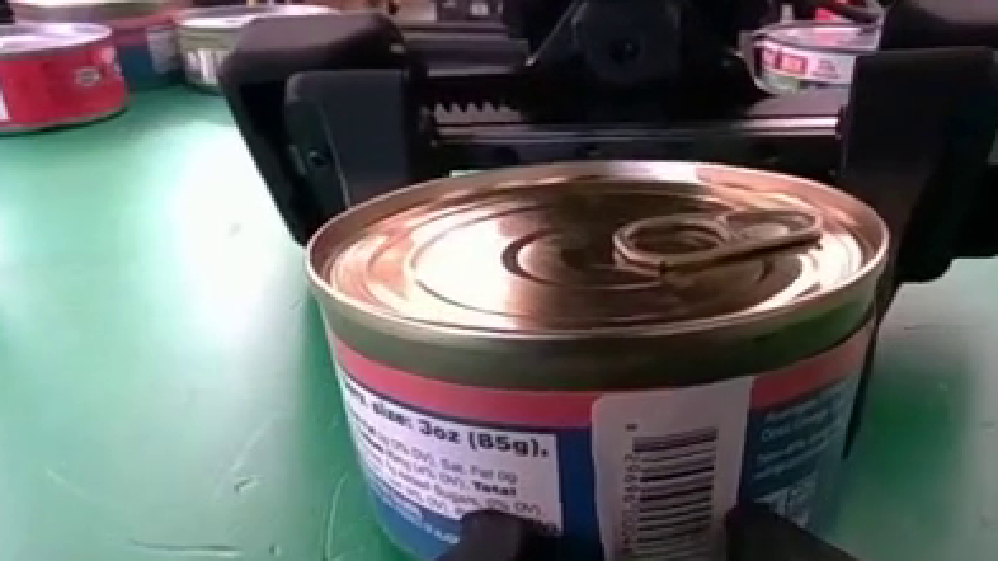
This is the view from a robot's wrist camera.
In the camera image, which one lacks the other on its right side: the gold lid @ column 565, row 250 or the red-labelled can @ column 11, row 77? the gold lid
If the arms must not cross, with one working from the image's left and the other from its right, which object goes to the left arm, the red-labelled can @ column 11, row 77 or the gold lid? the red-labelled can
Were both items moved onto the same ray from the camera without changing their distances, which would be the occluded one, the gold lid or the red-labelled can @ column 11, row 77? the red-labelled can
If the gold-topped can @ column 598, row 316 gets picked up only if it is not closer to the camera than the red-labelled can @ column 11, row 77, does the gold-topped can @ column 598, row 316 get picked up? no
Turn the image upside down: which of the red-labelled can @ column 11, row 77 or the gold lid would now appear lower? the red-labelled can
